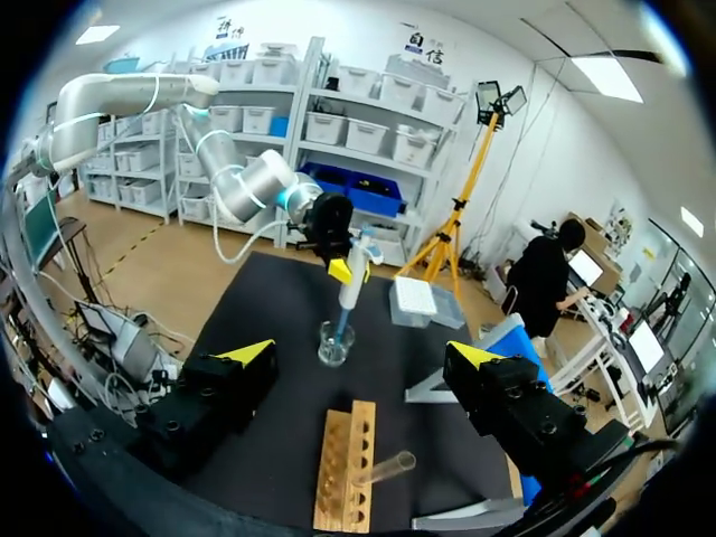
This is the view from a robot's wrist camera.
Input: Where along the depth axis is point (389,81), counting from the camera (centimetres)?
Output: 131cm
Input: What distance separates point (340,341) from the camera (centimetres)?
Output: 44cm
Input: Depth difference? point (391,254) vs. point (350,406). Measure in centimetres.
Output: 174cm
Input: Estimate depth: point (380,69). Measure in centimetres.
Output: 160cm
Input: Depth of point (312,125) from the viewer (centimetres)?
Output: 151cm
